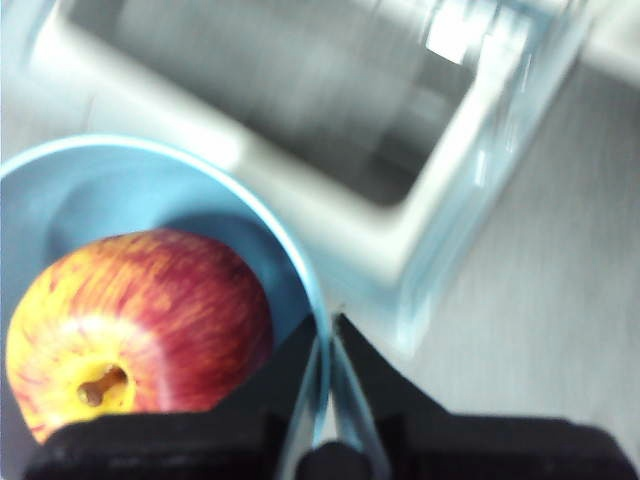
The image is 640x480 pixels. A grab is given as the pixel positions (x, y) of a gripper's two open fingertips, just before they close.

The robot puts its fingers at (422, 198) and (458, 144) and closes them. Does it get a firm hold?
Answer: No

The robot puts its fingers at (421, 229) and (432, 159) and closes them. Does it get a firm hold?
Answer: No

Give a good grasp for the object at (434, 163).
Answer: [[412, 156], [469, 186]]

